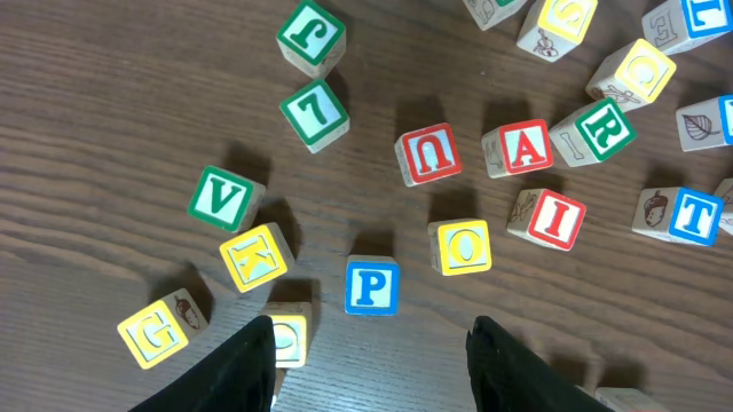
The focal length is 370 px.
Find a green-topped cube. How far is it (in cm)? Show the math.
Pixel: (316, 115)
Opposite edges: (296, 130), (338, 101)
Span in pixels = sqrt((338 - 296)**2 + (130 - 101)**2) = 51 px
Physical span ~ 2.9 cm
Distance from the camera = focal length * physical span / span in pixels = 370 * 2.9 / 51 = 21.0 cm
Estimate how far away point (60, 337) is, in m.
0.232
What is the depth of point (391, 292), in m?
0.213
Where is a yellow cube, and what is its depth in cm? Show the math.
Pixel: (255, 253)
Opposite edges: (246, 233), (269, 279)
Span in pixels = sqrt((269 - 246)**2 + (279 - 233)**2) = 51 px
Physical span ~ 2.9 cm
Distance from the camera = focal length * physical span / span in pixels = 370 * 2.9 / 51 = 21.0 cm
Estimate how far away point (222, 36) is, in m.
0.238
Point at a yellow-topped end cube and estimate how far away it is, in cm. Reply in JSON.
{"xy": [566, 16], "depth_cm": 21.9}
